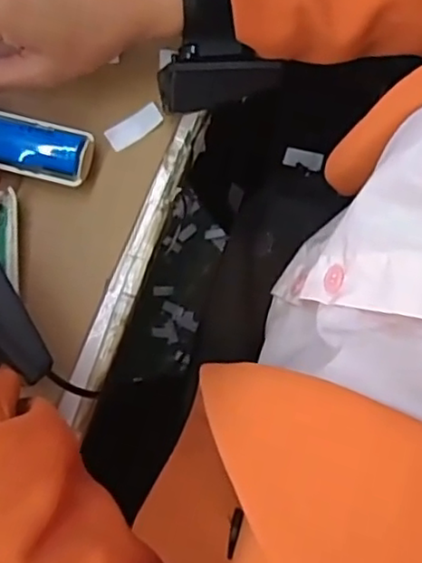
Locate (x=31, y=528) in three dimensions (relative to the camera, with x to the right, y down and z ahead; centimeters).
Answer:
(-6.4, 8.5, 24.7)

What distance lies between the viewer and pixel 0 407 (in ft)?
0.91

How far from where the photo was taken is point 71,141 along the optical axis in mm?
358

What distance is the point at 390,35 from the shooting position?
1.104 feet

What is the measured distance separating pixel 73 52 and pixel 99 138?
0.210ft

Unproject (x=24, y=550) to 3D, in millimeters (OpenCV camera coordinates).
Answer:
(-64, 91, 242)

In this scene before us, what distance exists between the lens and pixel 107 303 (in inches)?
14.56

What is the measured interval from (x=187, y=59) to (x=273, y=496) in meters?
0.23

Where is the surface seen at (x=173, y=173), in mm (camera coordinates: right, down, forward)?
(-22, -66, 378)

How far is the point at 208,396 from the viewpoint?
30.4 centimetres

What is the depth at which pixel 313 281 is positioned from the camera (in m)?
0.29

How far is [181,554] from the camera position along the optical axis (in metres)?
0.42

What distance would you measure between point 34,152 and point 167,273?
752 millimetres

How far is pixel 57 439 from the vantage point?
27.6cm

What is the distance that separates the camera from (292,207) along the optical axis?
1.524ft

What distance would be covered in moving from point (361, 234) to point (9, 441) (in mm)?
159
